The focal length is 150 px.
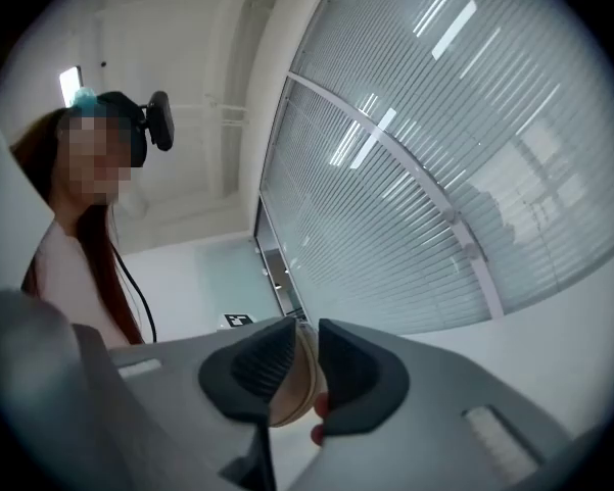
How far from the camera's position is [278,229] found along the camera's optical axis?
132.0 cm

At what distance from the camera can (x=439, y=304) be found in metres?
0.364

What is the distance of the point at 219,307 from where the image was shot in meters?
1.709

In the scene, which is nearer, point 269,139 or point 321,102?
point 321,102

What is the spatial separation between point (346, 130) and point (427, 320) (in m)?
0.758

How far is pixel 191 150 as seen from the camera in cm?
167.8

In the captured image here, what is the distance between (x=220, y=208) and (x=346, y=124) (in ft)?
8.781

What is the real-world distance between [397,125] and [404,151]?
9.3 centimetres

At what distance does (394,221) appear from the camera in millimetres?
455

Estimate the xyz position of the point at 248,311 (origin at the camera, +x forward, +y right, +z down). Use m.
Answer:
(1.821, -0.743, 0.852)

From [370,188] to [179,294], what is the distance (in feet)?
7.524

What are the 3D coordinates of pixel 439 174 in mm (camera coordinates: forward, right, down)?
(300, 344, -183)

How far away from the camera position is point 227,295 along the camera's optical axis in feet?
5.945

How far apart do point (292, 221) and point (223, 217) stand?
6.542 ft

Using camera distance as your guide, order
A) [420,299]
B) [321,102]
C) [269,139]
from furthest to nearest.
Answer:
[269,139], [321,102], [420,299]

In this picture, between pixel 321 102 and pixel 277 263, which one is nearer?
pixel 321 102

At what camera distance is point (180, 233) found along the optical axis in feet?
6.941

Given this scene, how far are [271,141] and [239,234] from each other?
1.532 m

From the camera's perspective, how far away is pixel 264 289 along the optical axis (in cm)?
202.2

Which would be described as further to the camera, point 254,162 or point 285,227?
point 254,162

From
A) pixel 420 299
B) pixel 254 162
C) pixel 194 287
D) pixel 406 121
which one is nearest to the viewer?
pixel 406 121

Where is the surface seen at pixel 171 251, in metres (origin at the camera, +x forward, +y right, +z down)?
(1.751, -1.904, 0.098)

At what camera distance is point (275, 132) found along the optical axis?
3.329 feet
